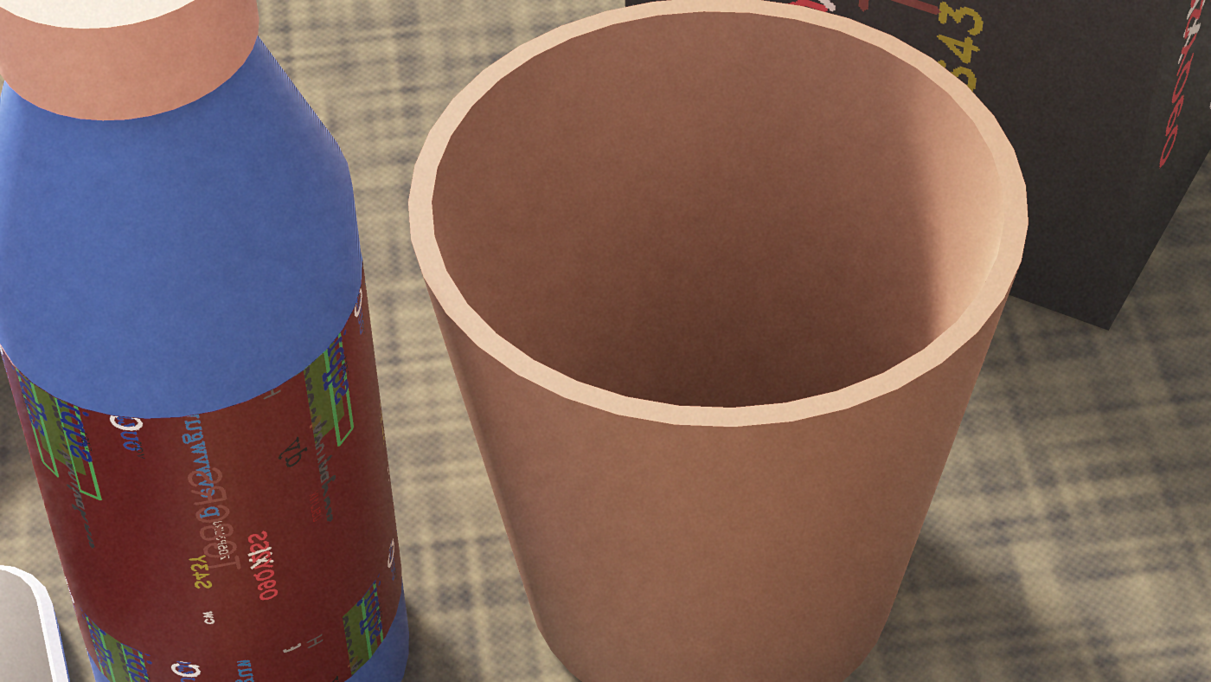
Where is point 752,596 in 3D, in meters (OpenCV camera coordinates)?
(0.019, 0.034, 0.329)

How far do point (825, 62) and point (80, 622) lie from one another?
0.424 feet

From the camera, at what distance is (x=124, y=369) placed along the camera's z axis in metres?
0.292

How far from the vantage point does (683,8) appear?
0.347m

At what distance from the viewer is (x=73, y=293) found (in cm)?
28.7

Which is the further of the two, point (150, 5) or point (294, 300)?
point (294, 300)

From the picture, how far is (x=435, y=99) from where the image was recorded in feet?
1.489

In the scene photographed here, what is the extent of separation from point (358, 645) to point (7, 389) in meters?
0.094

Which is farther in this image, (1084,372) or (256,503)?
(1084,372)

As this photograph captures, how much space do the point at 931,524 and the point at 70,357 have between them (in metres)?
0.148

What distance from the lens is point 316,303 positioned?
29.8cm

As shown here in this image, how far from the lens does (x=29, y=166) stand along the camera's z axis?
283 millimetres

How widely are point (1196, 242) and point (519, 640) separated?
140mm

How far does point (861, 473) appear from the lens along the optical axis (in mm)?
311

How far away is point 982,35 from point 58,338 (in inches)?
6.24

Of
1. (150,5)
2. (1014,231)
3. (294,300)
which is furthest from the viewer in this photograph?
(1014,231)

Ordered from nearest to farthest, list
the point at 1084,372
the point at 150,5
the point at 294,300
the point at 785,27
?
1. the point at 150,5
2. the point at 294,300
3. the point at 785,27
4. the point at 1084,372

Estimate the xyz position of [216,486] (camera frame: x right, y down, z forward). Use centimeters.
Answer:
(-4.8, 1.8, 30.8)

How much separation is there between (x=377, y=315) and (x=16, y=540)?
0.071m

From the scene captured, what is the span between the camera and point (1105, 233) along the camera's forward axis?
396 mm

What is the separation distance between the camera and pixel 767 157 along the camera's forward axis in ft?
1.180

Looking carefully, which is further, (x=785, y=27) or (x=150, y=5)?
(x=785, y=27)

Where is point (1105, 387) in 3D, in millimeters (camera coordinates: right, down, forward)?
(81, 7, 403)
